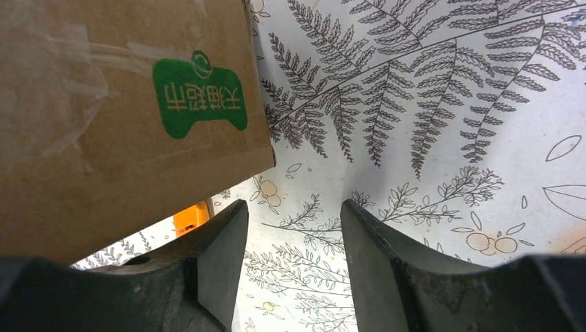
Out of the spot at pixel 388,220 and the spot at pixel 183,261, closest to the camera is the spot at pixel 183,261.
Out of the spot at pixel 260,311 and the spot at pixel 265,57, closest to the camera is the spot at pixel 265,57.
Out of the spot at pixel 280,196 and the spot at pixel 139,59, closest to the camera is the spot at pixel 139,59.
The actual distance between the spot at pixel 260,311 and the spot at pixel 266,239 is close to 6.6 cm.
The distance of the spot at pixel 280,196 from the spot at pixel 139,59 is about 10.1 cm.
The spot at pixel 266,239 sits 18.3 cm from the camera.
